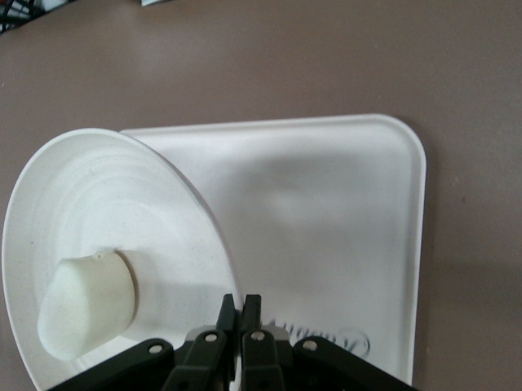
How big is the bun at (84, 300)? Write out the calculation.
True span ≈ 5.7 cm
Edges: (76, 258), (95, 349)
Apparent span = √((95 − 76)² + (349 − 258)²) = 93 px
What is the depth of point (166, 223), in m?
0.188
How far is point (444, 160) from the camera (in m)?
0.201
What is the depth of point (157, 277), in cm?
19.7
